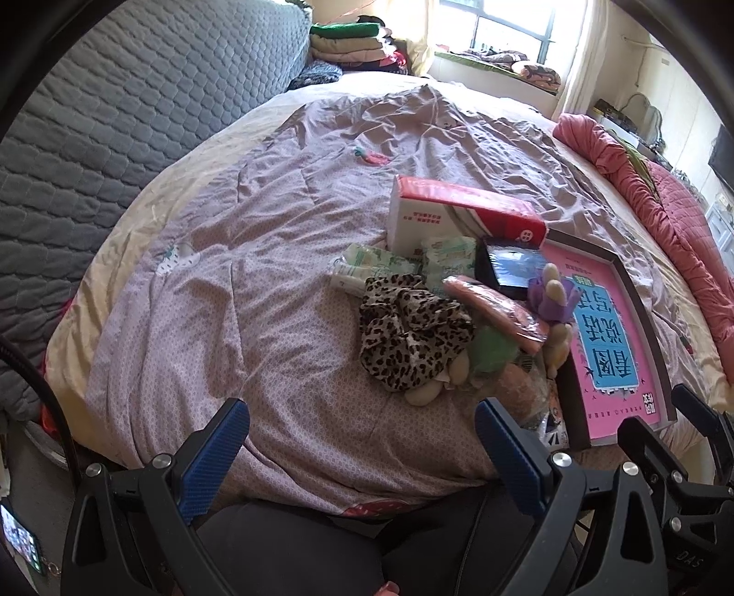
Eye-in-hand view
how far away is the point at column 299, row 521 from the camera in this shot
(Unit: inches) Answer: 6.7 in
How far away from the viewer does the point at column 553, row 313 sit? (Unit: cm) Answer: 19.5 cm
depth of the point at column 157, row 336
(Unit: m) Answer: 0.222 m
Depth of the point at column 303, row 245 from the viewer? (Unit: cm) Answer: 31.9 cm
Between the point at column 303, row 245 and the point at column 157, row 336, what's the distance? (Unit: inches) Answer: 7.6 in
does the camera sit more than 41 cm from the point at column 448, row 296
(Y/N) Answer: N
